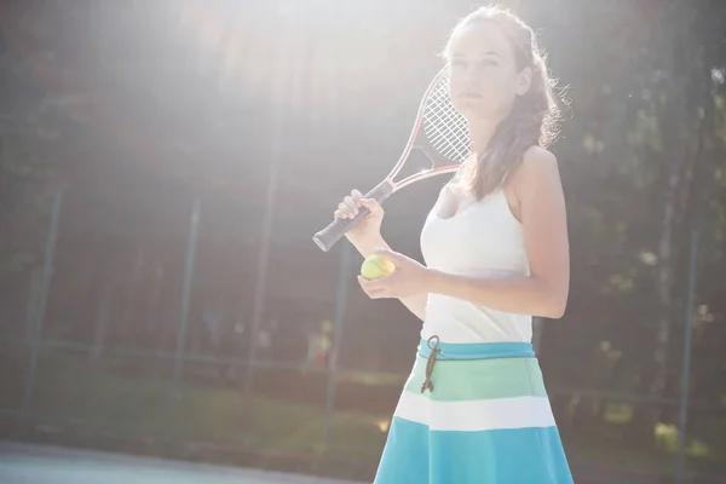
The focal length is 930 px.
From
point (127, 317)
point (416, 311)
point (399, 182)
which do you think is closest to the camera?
point (416, 311)

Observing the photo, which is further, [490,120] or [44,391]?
[44,391]

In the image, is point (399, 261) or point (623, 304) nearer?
point (399, 261)

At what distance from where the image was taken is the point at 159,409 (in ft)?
26.5

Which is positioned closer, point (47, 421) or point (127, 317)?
point (47, 421)

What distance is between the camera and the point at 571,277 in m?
7.50

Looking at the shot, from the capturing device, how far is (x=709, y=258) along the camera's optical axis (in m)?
7.09

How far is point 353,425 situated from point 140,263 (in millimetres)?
2582

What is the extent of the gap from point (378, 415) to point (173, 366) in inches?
69.2

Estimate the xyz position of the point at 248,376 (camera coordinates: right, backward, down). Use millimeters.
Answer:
(-890, -7227, 1050)

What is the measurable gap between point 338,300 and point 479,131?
552cm

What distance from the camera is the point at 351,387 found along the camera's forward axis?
23.6ft

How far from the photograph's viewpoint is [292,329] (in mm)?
8031

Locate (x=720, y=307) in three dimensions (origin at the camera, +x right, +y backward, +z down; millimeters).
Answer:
(2718, -7059, 501)

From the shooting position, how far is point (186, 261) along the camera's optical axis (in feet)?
25.8

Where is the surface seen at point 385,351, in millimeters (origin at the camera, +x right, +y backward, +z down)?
(183, -7594, 896)

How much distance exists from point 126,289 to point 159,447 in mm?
2037

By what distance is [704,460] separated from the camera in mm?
6902

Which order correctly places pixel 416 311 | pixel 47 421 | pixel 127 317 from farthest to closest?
1. pixel 127 317
2. pixel 47 421
3. pixel 416 311

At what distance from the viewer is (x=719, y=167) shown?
7820 mm

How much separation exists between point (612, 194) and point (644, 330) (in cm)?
116

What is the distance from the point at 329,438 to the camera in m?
6.85

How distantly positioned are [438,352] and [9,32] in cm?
788
